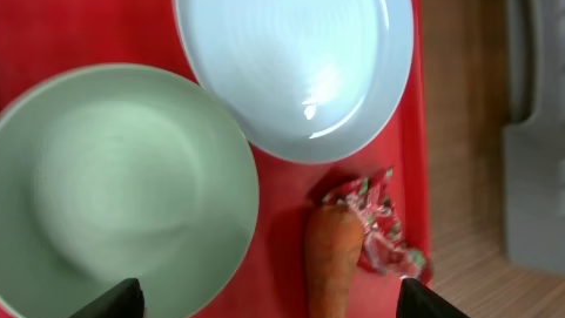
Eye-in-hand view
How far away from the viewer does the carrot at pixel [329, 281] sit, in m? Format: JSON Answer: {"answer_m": 0.249}
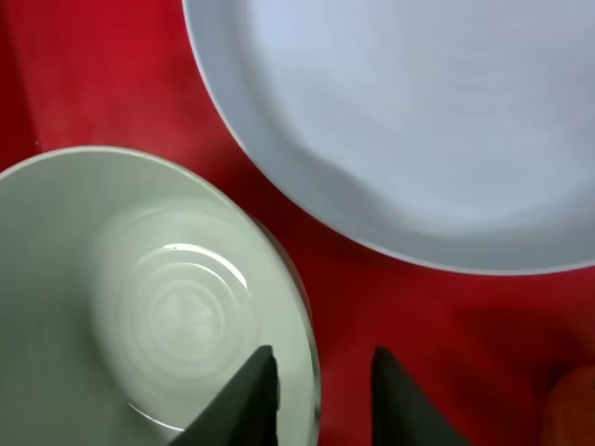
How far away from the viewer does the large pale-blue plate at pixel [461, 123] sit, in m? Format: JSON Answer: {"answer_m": 0.126}
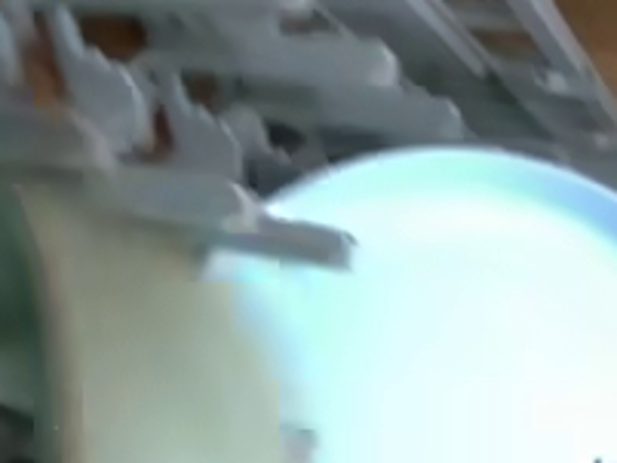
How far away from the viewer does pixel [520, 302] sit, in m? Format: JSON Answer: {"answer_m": 0.299}
